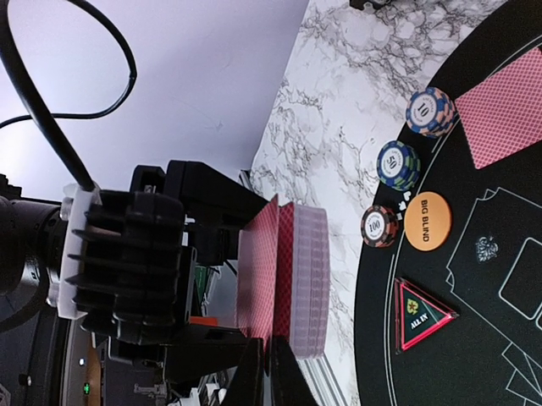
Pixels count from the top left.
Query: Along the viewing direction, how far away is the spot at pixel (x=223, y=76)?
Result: 57.1 centimeters
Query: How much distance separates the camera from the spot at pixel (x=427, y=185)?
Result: 22.3 centimeters
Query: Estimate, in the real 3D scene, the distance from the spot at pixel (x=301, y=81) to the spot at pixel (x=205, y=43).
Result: 21.9 centimeters
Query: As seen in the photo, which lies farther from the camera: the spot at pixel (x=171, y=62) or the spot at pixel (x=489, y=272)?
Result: the spot at pixel (x=171, y=62)
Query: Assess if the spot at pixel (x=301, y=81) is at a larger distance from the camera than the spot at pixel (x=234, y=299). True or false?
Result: false
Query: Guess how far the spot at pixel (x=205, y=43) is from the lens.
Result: 51.7 centimeters
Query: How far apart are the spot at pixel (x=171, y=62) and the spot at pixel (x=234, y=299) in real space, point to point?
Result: 53.9 centimeters
